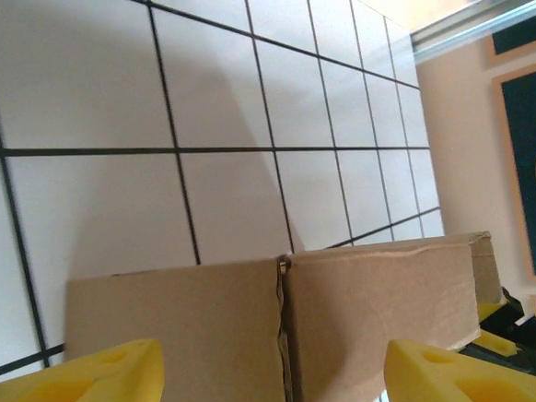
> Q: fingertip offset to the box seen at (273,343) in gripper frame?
Roughly 0.0 cm to the right, 1.3 cm up and 0.9 cm back.
